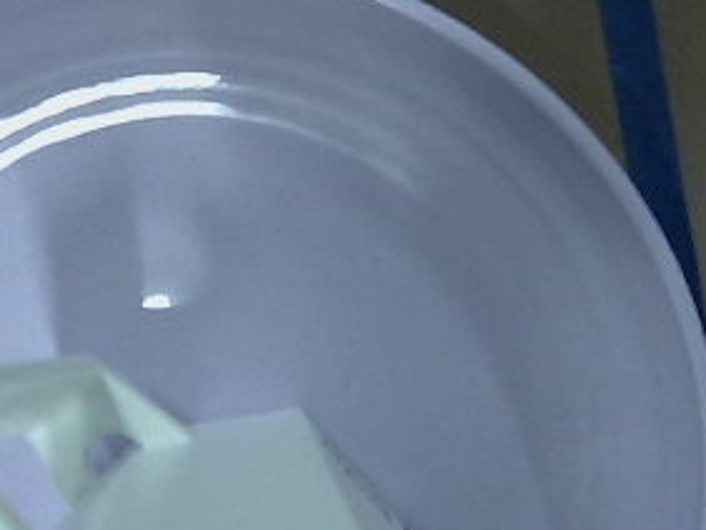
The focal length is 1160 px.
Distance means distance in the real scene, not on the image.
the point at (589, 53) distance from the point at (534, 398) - 6.7 centimetres
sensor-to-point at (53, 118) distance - 21.8 centimetres
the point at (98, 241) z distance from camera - 22.5 centimetres
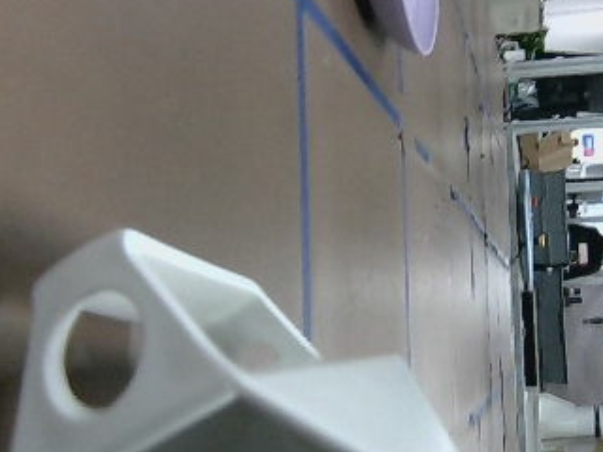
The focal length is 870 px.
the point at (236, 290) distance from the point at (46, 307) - 5.7 centimetres
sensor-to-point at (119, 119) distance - 21.0 centimetres
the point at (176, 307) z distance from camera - 15.5 centimetres
